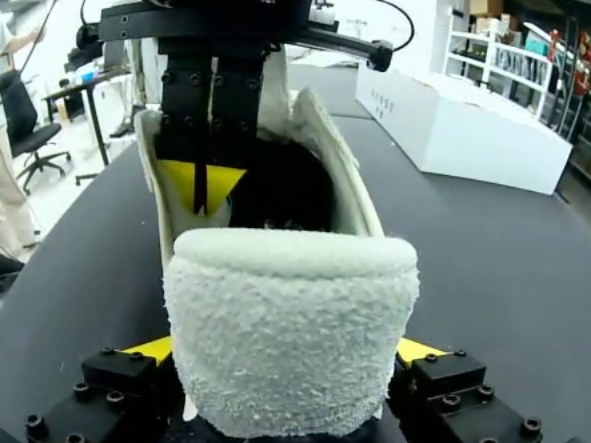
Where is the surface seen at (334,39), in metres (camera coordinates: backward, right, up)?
(-0.102, 0.017, 0.078)

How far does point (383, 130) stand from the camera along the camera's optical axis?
435mm

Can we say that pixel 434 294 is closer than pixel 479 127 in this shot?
Yes

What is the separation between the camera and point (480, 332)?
145 millimetres

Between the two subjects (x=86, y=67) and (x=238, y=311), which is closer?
(x=238, y=311)

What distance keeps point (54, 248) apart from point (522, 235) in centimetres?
46.1

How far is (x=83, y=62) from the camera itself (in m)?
2.889

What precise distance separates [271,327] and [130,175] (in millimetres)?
293

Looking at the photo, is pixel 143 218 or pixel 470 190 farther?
pixel 470 190

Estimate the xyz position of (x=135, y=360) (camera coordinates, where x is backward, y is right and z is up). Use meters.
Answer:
(-0.069, -0.049, -0.043)

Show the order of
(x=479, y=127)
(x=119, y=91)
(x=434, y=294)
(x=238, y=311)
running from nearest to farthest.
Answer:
(x=238, y=311) → (x=434, y=294) → (x=479, y=127) → (x=119, y=91)

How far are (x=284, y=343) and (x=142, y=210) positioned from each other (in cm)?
21.8

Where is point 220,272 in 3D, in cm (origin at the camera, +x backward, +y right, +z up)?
(-6.0, -1.6, -1.1)

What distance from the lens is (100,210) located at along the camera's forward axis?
0.224 metres

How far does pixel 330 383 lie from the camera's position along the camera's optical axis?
6.4 centimetres

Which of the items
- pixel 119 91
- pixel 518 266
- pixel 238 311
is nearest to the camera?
pixel 238 311

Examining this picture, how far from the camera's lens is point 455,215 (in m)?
0.249

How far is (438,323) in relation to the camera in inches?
6.03

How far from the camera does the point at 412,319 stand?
15.6 cm

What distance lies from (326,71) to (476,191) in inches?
34.15

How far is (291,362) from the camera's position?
6.1 centimetres

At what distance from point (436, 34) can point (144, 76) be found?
4.459 meters

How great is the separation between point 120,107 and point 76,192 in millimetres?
833
